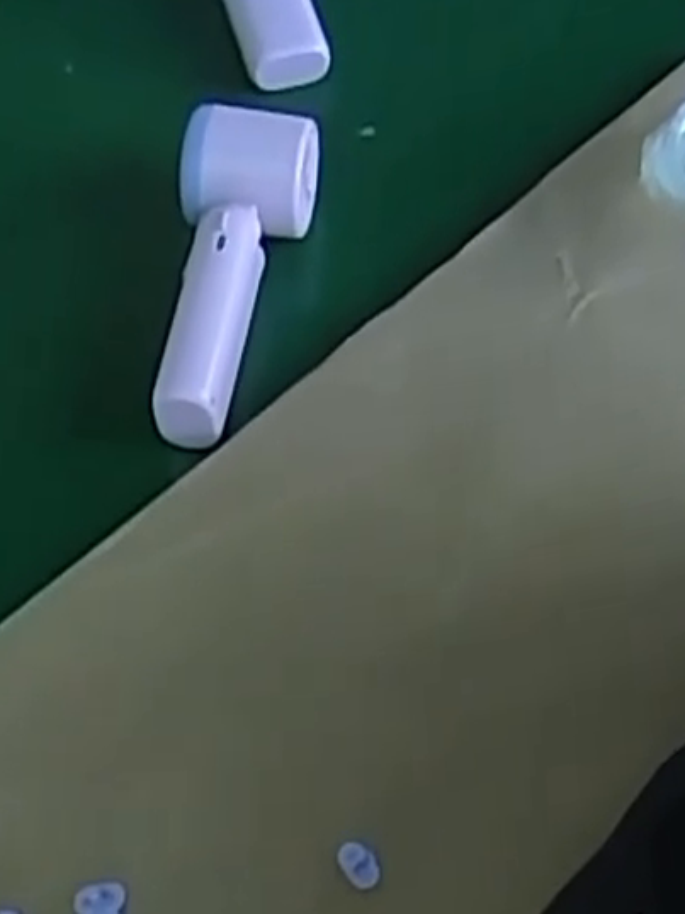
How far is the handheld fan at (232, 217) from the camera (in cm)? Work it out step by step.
Endpoints: (252, 108), (211, 447)
Physical size ~ 15.0 cm
Apparent size = sqrt((252 - 211)**2 + (447 - 108)**2) = 341 px
Focal length ~ 1270 px
Distance = focal length * physical size / apparent size = 1270 * 15.0 / 341 = 55.9 cm
